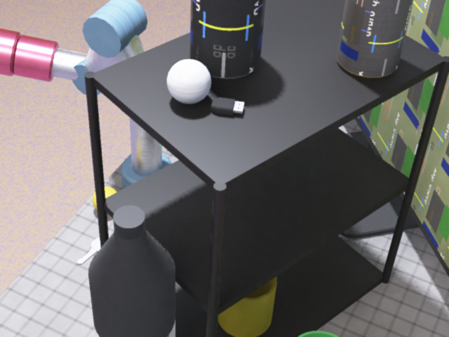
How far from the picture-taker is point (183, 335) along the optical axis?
101.9cm

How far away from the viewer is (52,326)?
1.03 m

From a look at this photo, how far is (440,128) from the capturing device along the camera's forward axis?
99.4cm

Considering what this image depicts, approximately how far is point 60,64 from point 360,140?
1.653 feet

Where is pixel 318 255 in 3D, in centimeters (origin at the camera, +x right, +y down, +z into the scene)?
(13.3, 12.3, 112.8)

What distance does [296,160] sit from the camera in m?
1.00

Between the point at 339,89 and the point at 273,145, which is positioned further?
the point at 339,89

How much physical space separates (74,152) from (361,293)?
173.7 cm

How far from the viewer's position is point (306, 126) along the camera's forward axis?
2.518 ft

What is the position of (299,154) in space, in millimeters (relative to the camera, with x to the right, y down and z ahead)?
(95, -18, 1011)

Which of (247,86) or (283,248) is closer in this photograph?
(247,86)

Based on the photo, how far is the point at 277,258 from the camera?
2.897 feet

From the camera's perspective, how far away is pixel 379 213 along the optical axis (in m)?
1.20

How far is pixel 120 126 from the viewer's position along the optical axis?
277.1 cm

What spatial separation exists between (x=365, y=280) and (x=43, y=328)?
0.44 metres

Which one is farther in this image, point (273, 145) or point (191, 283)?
point (191, 283)

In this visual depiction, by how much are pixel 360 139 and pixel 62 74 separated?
0.50 meters
